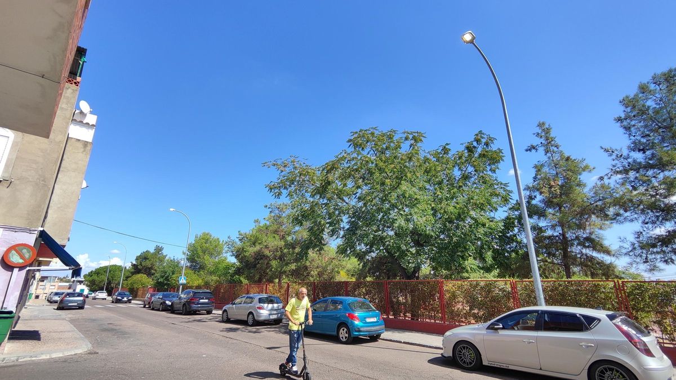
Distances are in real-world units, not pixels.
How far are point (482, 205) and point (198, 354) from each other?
14.7m

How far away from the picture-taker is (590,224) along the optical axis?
15062 mm

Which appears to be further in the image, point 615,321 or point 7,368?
point 7,368

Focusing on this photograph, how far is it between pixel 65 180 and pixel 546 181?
23.9 metres

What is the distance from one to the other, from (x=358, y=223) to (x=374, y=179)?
8.33 ft

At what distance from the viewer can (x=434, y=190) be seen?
17.9 metres

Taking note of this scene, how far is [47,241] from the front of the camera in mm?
9805

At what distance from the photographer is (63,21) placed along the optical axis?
2805mm

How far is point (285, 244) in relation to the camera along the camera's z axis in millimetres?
32281

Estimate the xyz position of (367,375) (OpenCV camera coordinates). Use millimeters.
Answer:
(607, 3887, 6590)

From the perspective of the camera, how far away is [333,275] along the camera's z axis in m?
32.0

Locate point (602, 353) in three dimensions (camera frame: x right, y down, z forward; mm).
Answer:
(4652, 2873, 5543)

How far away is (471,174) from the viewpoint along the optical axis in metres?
18.9

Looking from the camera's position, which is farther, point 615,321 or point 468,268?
point 468,268

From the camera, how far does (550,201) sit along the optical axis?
16719 millimetres

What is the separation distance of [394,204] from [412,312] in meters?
5.05

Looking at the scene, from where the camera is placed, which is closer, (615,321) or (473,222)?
(615,321)

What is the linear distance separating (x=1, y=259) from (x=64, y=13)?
9820mm

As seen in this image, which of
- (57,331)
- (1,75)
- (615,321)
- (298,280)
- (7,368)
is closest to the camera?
(1,75)

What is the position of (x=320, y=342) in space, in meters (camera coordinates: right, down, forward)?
(-0.60, 5.31, 11.01)

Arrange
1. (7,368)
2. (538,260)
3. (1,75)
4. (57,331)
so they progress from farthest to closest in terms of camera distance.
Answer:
(538,260), (57,331), (7,368), (1,75)

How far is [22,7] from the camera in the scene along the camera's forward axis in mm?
2639

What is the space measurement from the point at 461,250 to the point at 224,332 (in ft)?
37.3
